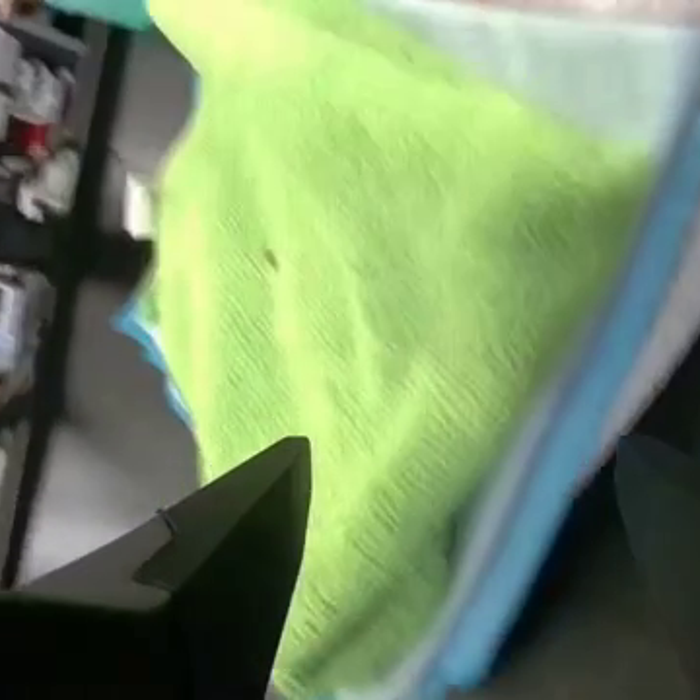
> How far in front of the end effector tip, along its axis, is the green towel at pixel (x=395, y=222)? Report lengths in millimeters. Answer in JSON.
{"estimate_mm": 44}
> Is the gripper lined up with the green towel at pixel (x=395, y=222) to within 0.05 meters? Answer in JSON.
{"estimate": true}
